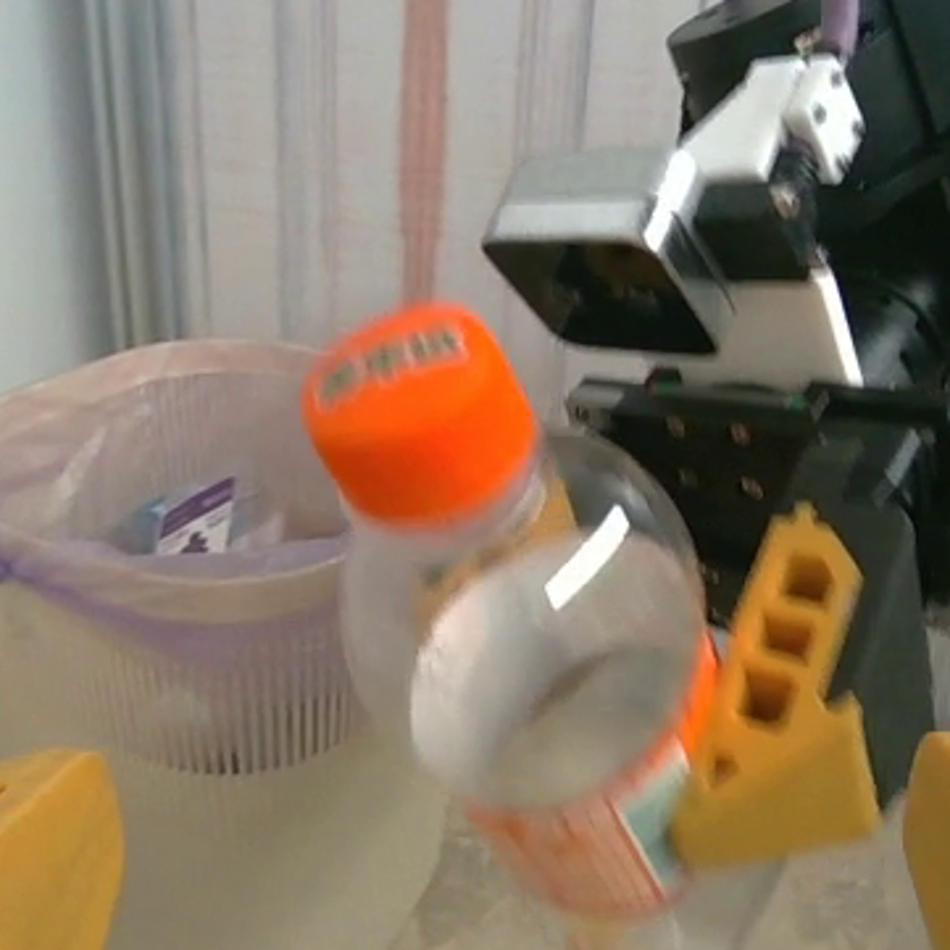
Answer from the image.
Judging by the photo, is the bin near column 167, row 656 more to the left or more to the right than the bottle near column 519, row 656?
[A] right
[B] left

[B]

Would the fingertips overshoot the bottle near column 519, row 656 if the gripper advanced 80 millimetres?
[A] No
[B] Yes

[B]

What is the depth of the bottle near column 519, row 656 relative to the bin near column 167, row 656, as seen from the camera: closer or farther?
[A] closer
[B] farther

[A]

